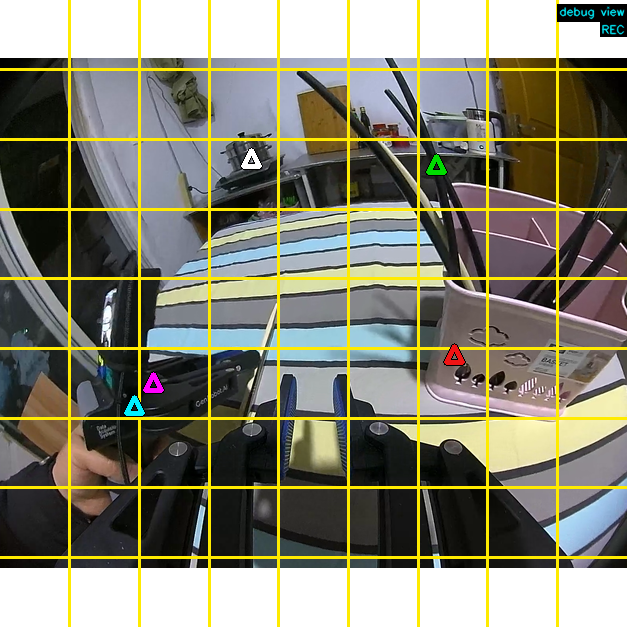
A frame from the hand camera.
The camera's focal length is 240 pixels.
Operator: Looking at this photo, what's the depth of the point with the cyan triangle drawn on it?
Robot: I'd estimate 10.5 cm.
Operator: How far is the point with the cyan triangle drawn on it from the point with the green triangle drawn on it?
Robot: Somewhere around 20.8 cm.
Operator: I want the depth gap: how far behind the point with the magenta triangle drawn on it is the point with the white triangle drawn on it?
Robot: Estimated 98.4 cm.
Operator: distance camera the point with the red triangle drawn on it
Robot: Somewhere near 13.6 cm.
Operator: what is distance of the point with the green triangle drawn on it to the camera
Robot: Around 9.3 cm.
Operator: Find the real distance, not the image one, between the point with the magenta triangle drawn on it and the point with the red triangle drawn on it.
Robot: The distance is about 19.4 cm.
